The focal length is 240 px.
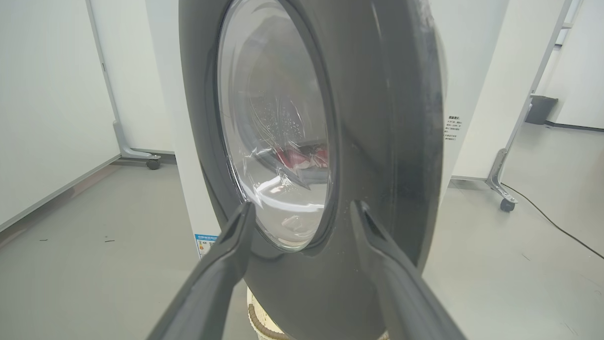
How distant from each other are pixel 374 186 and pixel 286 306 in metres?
0.174

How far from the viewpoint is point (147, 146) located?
1026mm

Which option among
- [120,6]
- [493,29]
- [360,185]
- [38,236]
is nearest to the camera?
[360,185]

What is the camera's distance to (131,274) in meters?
0.519

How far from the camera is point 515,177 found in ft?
4.149

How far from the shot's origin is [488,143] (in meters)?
1.016

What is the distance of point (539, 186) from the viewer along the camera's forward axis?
1203 millimetres

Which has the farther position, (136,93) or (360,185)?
(136,93)

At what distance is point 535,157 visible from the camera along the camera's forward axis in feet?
5.092

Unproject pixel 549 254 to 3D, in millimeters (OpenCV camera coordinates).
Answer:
(871, 295, 811)

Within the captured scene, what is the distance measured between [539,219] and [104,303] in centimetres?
149.7

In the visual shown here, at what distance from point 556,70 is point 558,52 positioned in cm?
15.3

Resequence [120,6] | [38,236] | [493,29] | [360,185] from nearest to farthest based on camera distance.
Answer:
[360,185]
[493,29]
[38,236]
[120,6]

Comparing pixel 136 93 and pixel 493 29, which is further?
pixel 136 93

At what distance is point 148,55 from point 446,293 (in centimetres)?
123.4

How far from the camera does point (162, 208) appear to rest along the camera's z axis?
0.739 m

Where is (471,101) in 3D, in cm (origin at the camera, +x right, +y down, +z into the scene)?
(28.9, -11.7, 41.7)

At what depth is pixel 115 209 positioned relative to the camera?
682 mm

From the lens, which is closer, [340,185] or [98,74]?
[340,185]

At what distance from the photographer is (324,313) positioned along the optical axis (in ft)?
0.627

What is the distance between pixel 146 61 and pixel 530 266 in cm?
149.6

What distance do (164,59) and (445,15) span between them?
0.444 metres

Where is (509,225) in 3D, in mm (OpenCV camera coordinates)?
(820, 220, 936)
